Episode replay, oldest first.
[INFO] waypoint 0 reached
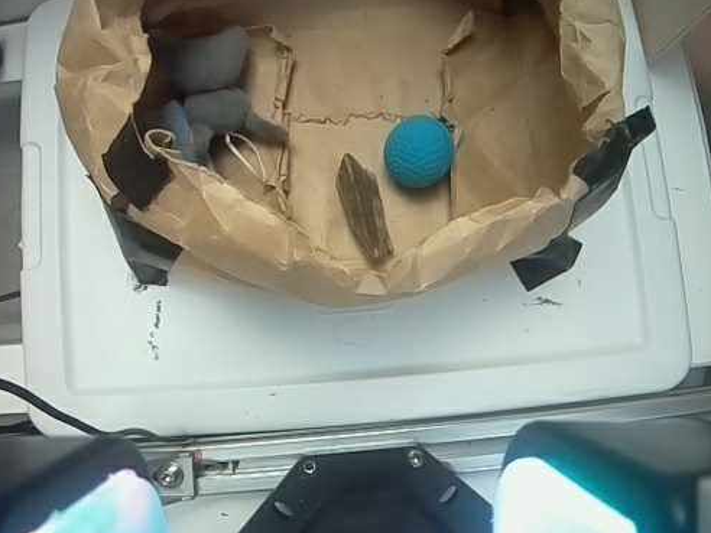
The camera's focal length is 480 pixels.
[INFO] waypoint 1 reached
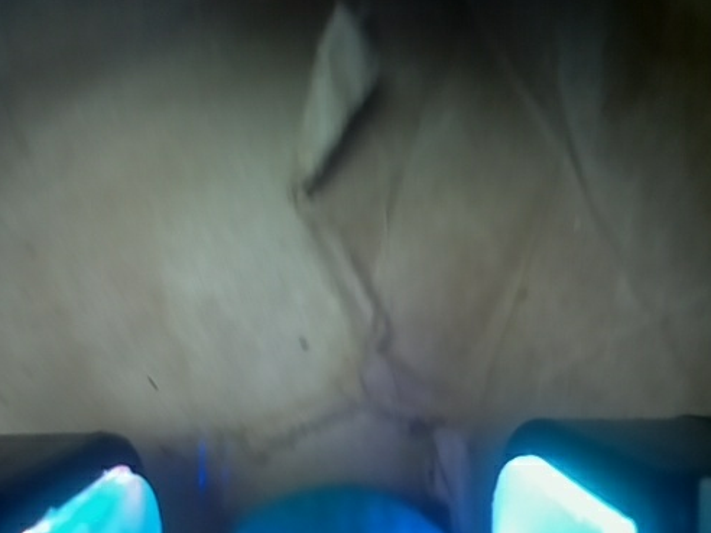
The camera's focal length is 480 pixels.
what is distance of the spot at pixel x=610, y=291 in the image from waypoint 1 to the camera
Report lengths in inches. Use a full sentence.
The distance from the camera to the spot at pixel x=610, y=291 in the image from waypoint 1 is 3.6 in.
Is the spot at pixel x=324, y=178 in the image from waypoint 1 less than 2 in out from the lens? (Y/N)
N
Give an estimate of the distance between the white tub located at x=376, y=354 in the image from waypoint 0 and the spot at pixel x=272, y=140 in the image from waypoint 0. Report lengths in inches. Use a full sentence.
In the real scene, the white tub located at x=376, y=354 in the image from waypoint 0 and the spot at pixel x=272, y=140 in the image from waypoint 0 are separated by 5.7 in, point to point.
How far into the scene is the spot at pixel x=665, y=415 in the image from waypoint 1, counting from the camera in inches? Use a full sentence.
The range from the camera to the spot at pixel x=665, y=415 in the image from waypoint 1 is 3.4 in.
